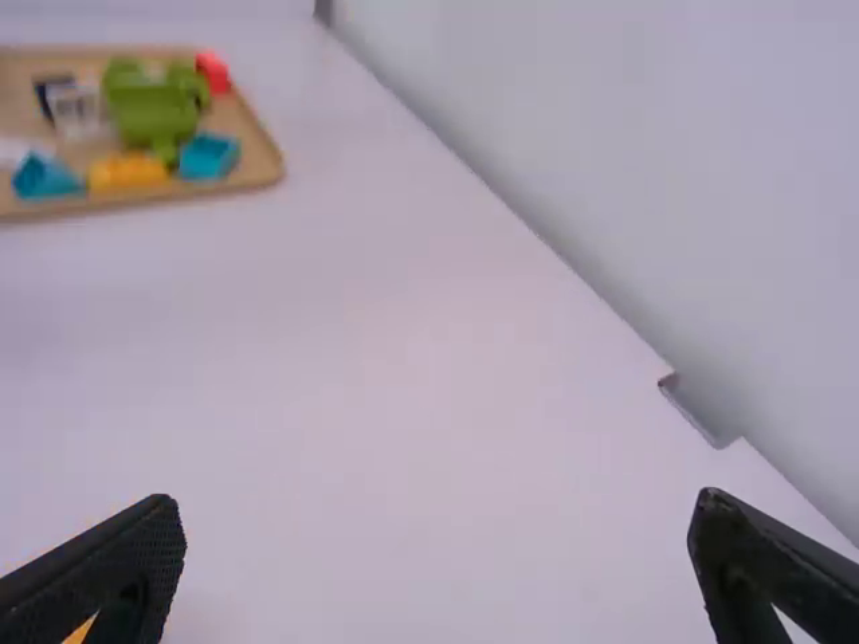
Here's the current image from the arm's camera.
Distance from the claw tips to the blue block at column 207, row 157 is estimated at 17.2in.
